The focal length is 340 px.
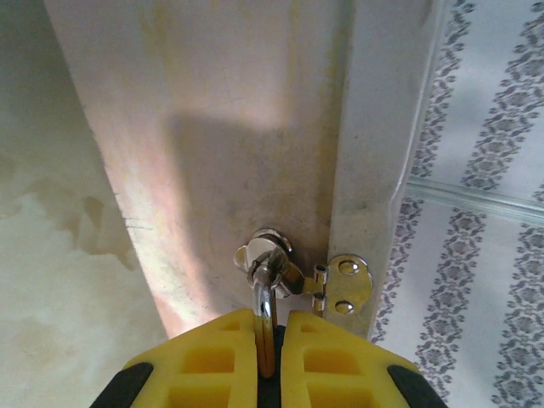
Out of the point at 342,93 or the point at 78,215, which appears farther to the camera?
the point at 78,215

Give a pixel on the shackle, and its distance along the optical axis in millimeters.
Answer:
(263,293), 72 millimeters

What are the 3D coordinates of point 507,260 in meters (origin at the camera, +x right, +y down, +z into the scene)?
(0.504, 0.112, 0.690)

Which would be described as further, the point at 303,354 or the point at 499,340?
the point at 499,340

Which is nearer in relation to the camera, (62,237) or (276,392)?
(276,392)

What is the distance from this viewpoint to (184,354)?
0.068 m

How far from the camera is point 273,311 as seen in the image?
7.4 centimetres

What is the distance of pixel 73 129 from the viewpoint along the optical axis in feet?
0.381

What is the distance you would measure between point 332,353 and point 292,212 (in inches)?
1.26

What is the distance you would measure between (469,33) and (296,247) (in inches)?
21.44

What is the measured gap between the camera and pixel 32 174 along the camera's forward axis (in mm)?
108

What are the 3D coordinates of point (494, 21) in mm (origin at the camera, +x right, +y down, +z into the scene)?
(307, -249, 446)

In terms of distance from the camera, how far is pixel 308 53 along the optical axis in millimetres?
60

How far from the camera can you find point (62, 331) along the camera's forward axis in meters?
0.133

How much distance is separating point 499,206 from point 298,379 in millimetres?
848

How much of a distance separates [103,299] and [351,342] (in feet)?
0.388

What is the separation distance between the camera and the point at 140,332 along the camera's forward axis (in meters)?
0.175

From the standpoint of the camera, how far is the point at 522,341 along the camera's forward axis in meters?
0.619
